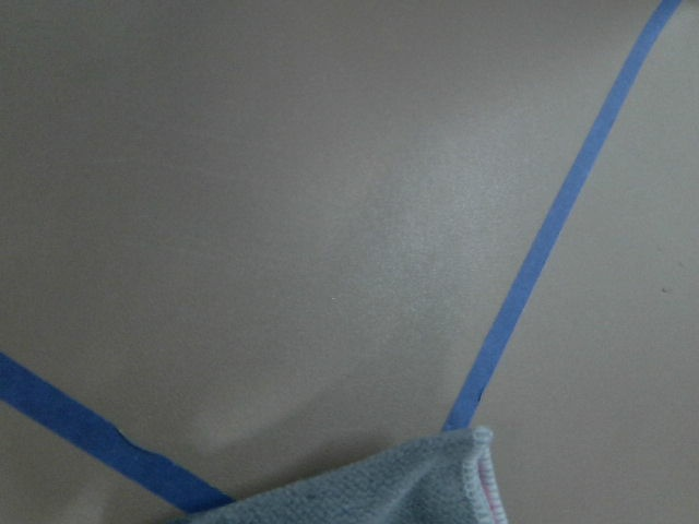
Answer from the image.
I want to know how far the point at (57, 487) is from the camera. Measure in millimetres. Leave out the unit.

144

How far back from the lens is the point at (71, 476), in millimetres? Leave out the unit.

146

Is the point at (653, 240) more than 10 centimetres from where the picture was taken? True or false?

true

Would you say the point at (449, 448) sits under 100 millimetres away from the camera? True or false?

false

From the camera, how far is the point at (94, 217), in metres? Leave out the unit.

0.158

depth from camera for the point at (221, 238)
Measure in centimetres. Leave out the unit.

17.3

